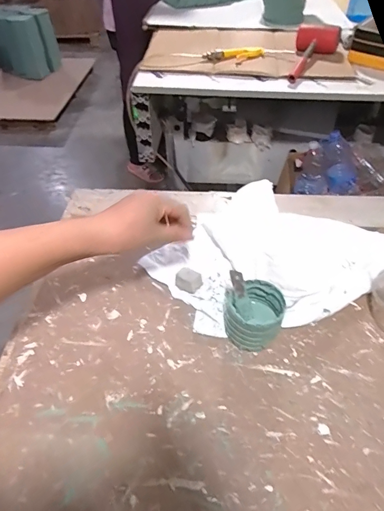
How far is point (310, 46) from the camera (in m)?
1.055
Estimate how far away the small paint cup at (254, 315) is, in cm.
43.2
